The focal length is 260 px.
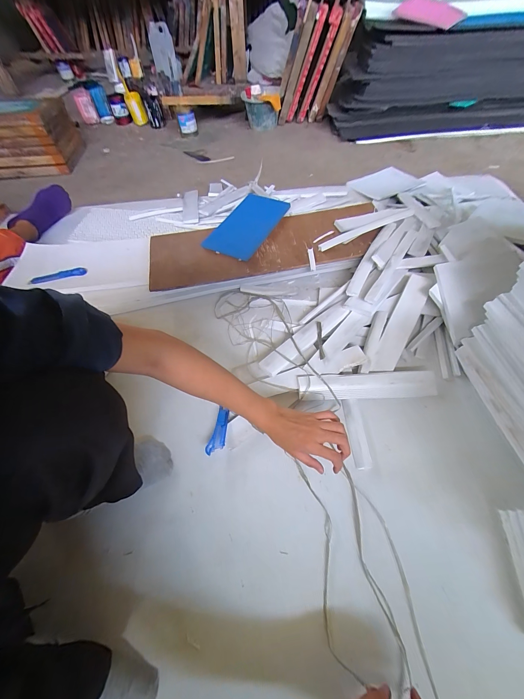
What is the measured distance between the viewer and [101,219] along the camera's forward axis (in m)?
0.986

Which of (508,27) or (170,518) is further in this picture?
(508,27)

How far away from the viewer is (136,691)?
329mm

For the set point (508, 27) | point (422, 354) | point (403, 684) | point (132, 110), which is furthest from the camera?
point (132, 110)

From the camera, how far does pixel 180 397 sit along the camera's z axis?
0.560 metres

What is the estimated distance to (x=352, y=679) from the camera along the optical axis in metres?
0.328

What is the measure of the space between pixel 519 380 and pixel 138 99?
7.385 ft

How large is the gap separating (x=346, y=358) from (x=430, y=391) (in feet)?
0.582

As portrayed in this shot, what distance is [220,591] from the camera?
0.393 m

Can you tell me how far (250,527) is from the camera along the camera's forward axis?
1.429ft

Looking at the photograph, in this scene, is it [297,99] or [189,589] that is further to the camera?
[297,99]

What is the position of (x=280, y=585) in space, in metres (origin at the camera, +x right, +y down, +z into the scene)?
(0.027, 0.351, 0.392)

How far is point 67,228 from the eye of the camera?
3.157 ft

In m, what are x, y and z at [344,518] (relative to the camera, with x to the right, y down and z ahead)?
(0.136, 0.277, 0.433)

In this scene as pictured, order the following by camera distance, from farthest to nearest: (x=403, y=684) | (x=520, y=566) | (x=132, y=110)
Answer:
(x=132, y=110) → (x=520, y=566) → (x=403, y=684)

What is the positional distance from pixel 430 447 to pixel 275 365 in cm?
33.4

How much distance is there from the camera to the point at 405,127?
1.519 m

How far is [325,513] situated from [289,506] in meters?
0.061

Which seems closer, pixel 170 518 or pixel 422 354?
pixel 170 518

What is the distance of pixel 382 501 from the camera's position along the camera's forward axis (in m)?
0.446

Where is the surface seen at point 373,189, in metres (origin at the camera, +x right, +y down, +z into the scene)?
(0.410, -0.586, 0.965)

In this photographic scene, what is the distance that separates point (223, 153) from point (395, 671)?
195.5 cm

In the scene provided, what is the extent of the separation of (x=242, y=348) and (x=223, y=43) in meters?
2.618
